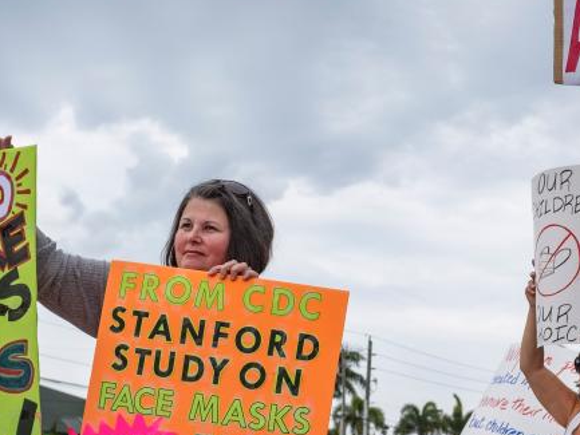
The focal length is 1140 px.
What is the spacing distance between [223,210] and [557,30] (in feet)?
4.33

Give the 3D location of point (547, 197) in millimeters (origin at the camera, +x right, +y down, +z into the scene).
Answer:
(1056, -83, 4641)

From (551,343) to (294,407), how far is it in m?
1.60

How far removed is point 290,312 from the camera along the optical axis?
3129mm

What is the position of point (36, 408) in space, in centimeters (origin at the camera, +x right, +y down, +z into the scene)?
(-66, 50, 305)

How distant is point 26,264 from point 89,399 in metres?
0.41

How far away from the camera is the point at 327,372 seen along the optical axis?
10.1 ft

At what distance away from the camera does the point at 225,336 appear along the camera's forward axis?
10.2ft

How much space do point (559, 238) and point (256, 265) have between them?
5.50 feet

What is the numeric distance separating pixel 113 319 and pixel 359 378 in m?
64.1

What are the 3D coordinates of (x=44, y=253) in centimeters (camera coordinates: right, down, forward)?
(-67, 10, 322)

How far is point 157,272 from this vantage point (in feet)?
10.3

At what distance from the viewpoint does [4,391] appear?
305 centimetres

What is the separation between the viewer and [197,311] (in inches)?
123

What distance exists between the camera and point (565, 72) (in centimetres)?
362

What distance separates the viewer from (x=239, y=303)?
312 cm

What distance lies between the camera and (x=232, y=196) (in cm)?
316
